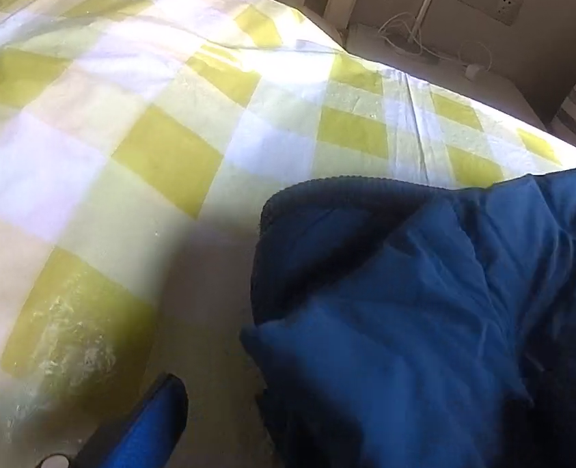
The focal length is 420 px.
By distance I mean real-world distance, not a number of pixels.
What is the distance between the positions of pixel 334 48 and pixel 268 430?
419 mm

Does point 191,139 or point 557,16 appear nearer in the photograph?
point 191,139

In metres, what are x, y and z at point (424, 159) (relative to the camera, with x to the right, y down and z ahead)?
(0.108, -0.061, 0.322)

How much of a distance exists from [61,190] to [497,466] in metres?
0.192

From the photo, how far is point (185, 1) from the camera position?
32.0 centimetres

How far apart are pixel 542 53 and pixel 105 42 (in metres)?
1.210

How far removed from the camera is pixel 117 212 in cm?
18.2

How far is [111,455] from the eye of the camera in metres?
0.074

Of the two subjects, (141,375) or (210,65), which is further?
(210,65)

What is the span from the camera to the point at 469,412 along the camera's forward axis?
0.095m

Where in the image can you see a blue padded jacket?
[464, 302]

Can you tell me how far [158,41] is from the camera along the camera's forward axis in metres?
0.267

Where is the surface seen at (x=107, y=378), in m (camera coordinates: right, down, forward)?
(-0.071, 0.053, 0.145)

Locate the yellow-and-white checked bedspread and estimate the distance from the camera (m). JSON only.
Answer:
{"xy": [89, 152], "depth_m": 0.188}

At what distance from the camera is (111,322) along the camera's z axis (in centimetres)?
15.8

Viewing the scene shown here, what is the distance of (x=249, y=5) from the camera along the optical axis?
0.383 m

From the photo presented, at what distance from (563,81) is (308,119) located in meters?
1.145

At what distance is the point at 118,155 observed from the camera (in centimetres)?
19.7
